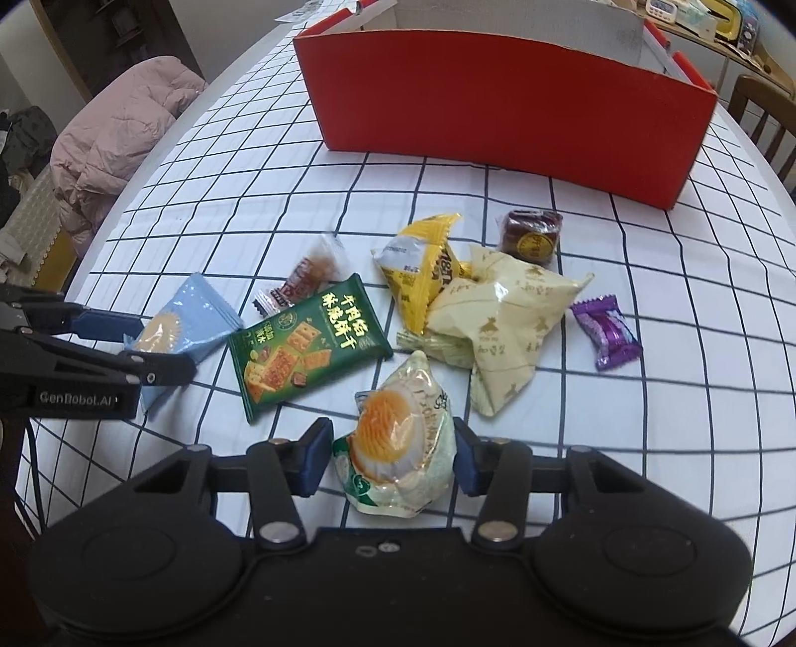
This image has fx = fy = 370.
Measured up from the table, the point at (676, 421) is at 0.000 m.
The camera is 0.176 m above the table.
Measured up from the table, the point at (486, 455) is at 0.069 m.
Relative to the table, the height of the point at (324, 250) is 0.019 m.
